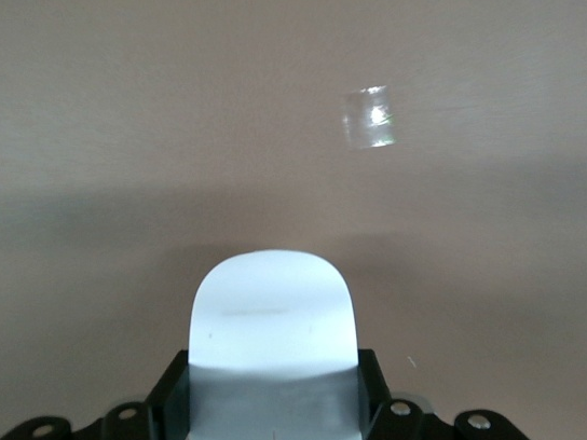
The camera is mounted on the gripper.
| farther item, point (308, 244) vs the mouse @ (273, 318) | point (308, 244) |
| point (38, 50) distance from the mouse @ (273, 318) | 18.1 centimeters |
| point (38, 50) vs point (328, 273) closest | point (328, 273) |
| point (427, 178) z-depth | 21.7 centimeters |
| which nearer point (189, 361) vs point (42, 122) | point (189, 361) |
